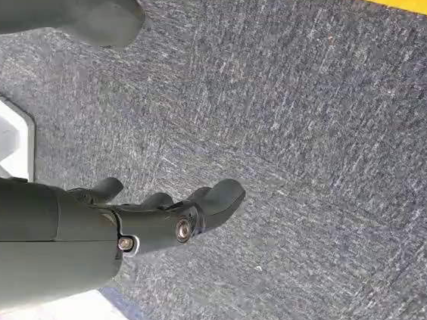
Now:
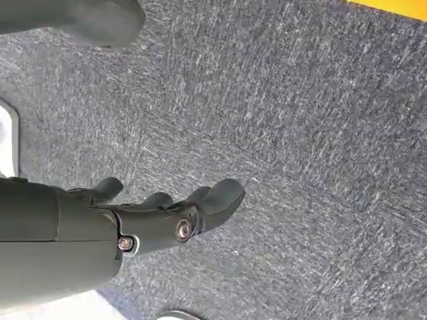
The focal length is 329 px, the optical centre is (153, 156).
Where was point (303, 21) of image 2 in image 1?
[337, 27]
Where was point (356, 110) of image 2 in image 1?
[395, 121]
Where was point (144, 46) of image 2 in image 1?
[165, 54]
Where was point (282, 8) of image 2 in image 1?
[314, 14]
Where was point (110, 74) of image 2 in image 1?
[129, 82]
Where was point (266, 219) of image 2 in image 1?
[292, 234]
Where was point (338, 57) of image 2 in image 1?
[376, 66]
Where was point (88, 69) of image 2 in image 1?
[106, 77]
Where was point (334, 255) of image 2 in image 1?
[367, 274]
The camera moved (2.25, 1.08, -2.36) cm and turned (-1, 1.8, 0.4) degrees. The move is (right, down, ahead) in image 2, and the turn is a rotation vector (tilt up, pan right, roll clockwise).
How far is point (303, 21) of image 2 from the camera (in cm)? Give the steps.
In image 1: (337, 27)
Lens distortion: small
With the camera's turn undone = (337, 27) rotated by (1, -1.8, -0.4) degrees = (324, 21)
Disparity in x = 324 - 303 = 21 px
Pixels from centre = 324 - 153 = 171 px
Depth = (focal length * move right - pixels from centre * move ahead) / disparity = (329 * 2.25 - 171 * (-2.36)) / 21 = (740.25 - (-403.56)) / 21 = 1143.81 / 21 = 54.5 cm
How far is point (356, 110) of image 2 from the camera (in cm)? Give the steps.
In image 1: (395, 121)
Lens distortion: small
With the camera's turn undone = (395, 121) rotated by (1, -1.8, -0.4) degrees = (380, 114)
Disparity in x = 380 - 356 = 24 px
Pixels from centre = 380 - 153 = 227 px
Depth = (focal length * move right - pixels from centre * move ahead) / disparity = (329 * 2.25 - 227 * (-2.36)) / 24 = (740.25 - (-535.72)) / 24 = 1275.97 / 24 = 53.2 cm
